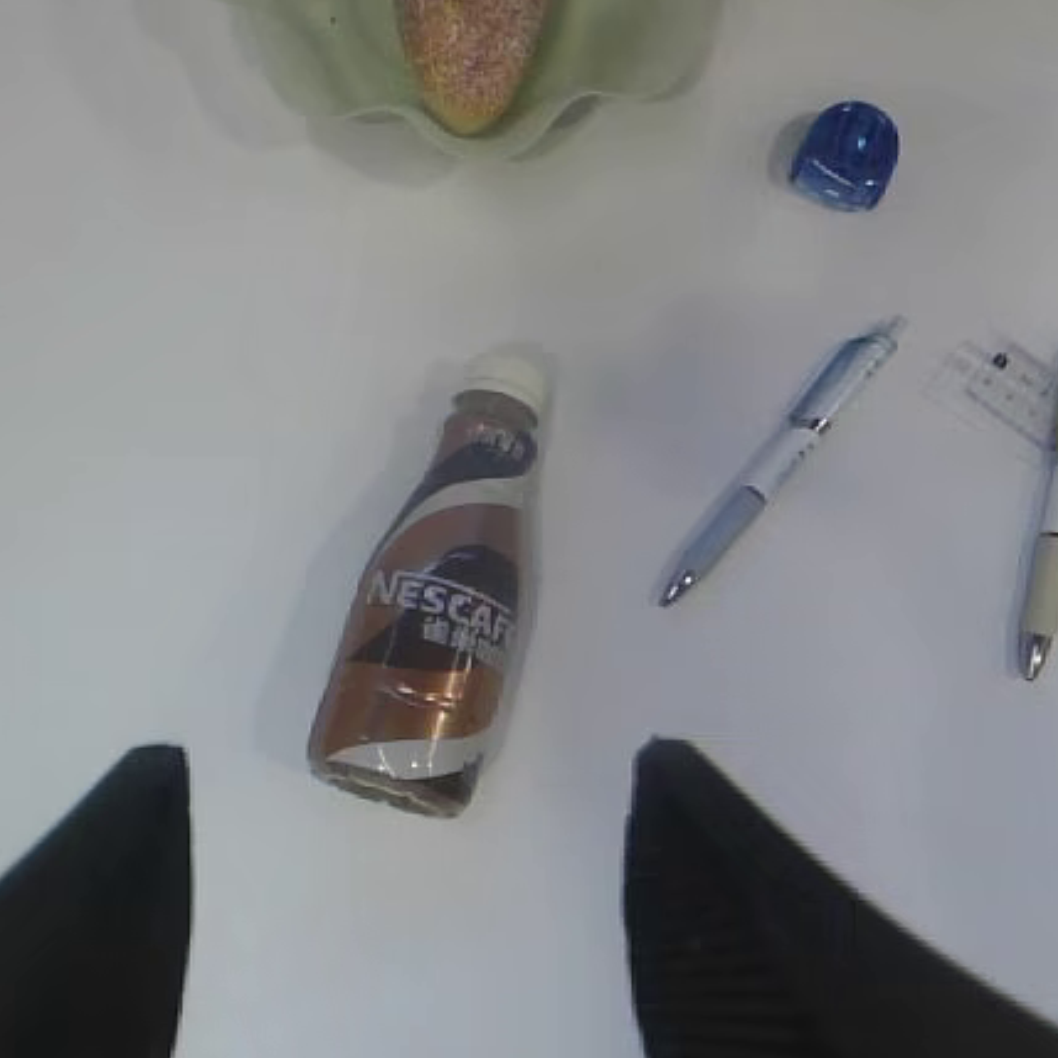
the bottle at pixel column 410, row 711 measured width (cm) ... 5.5
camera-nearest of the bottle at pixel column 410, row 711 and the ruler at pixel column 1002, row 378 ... bottle
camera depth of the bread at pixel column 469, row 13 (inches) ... 18.1
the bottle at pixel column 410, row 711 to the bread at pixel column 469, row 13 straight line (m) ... 0.263
